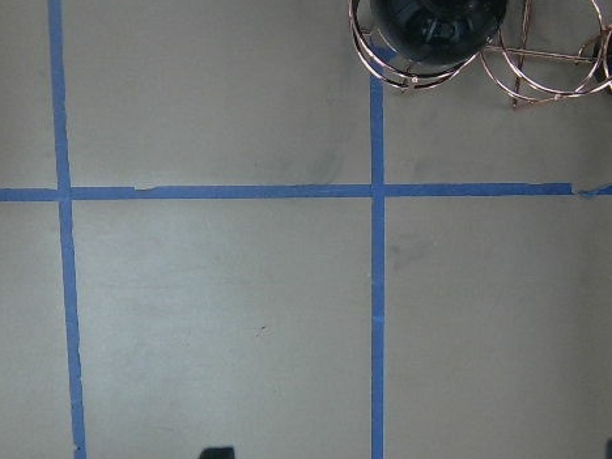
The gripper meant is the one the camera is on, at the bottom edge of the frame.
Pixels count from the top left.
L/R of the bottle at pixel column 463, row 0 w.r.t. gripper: right
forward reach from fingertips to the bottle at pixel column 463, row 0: 0.128 meters
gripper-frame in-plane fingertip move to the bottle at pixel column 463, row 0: right by 0.029 meters, then up by 0.148 meters
